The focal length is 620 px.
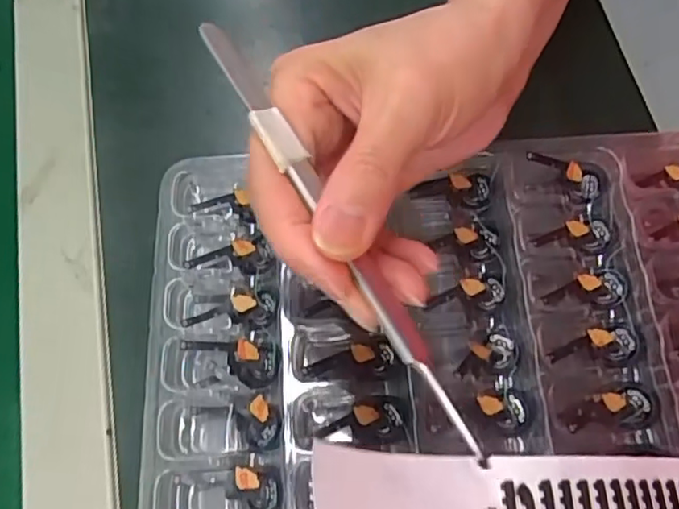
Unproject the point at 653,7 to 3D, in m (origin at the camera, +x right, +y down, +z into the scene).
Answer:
(0.312, -0.246, 0.610)

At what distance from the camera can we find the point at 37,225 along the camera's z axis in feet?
1.05

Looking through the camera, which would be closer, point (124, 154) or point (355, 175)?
point (355, 175)

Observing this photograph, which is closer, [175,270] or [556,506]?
[556,506]

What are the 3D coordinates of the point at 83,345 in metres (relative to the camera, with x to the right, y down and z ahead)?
(-0.121, 0.043, 0.295)

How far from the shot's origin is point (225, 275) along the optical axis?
266 millimetres

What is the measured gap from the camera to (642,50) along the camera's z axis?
2.126ft

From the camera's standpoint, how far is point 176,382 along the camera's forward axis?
0.825 ft

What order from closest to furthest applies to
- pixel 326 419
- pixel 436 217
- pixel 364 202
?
pixel 364 202
pixel 326 419
pixel 436 217

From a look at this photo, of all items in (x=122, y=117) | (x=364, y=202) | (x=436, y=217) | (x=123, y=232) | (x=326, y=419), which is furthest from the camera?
(x=122, y=117)

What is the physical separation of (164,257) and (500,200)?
0.15m

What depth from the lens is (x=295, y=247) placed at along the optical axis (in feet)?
0.59

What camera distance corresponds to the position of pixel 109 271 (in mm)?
298

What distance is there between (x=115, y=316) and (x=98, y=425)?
50 millimetres

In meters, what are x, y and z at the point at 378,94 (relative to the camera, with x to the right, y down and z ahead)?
(0.012, -0.051, 0.195)

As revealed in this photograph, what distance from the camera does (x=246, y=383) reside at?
0.840 feet

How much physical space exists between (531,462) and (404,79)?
0.414ft

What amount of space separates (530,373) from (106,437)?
0.19 meters

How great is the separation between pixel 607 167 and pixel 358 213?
0.15 metres

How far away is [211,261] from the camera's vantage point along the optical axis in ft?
0.87

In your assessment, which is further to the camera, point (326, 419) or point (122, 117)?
point (122, 117)

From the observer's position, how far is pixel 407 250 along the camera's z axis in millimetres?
204

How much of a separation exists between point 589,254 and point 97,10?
0.976ft
